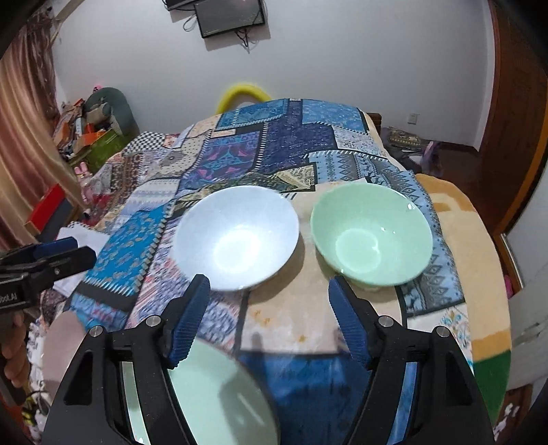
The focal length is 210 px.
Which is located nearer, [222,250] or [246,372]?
[246,372]

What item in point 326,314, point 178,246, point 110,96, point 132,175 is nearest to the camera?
point 326,314

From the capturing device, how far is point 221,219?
0.28m

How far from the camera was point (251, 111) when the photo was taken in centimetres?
66.2

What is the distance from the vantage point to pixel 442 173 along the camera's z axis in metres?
1.06

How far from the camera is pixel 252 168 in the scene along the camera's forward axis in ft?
1.71

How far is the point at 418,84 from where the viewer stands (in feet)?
3.18

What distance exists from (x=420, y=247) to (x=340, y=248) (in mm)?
100

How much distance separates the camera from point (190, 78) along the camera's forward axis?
3.672 feet

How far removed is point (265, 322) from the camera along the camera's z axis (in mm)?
196

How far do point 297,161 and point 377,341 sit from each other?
0.43 metres

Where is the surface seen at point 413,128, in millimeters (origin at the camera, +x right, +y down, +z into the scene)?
(1162, -790, 1256)

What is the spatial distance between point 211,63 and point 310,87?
2.213 ft

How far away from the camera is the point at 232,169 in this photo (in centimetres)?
52.9

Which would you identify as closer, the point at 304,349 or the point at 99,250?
the point at 304,349

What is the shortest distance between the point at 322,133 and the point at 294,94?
0.98 metres

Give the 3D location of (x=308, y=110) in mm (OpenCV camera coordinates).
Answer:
(125, -367, 582)
